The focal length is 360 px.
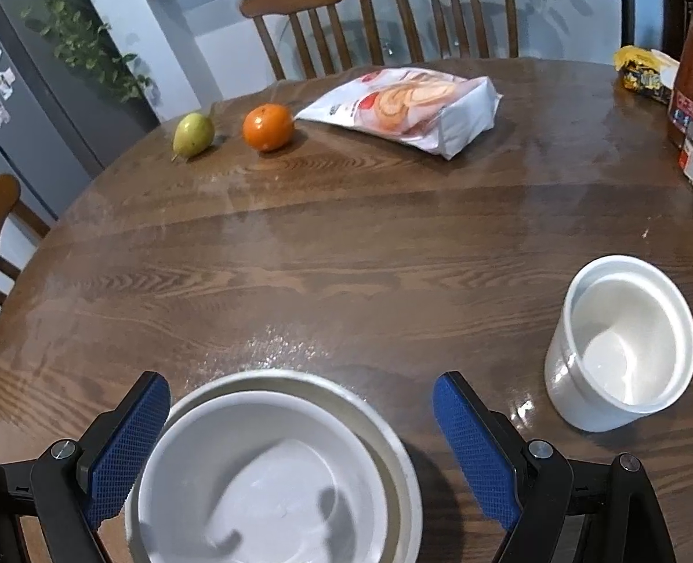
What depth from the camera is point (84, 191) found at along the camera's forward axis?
20.05 inches

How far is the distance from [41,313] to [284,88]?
1.643 feet

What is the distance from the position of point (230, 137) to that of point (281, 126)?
0.417 ft

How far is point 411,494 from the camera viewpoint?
0.12m

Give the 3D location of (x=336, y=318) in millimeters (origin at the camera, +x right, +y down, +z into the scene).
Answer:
(-7, 25, 242)

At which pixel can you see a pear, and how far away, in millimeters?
[192, 134], 410 millimeters

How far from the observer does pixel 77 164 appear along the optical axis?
936mm

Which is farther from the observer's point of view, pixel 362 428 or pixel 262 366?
pixel 262 366

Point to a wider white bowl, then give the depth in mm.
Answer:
[349,399], 146 mm

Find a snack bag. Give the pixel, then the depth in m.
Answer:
[411,106], 0.293 m

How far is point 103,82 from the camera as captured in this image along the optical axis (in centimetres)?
92.8

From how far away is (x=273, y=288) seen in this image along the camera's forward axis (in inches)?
10.61

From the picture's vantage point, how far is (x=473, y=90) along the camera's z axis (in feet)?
0.92

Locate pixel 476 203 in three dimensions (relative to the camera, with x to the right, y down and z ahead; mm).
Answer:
(109, -63, 278)

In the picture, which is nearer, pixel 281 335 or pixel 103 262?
pixel 281 335

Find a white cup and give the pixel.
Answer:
[618,343]

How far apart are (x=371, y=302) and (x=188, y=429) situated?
143 mm

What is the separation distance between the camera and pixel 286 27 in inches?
39.87

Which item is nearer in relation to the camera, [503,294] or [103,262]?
[503,294]

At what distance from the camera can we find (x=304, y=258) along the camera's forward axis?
0.28 meters

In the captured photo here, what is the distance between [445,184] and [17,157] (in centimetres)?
152.2
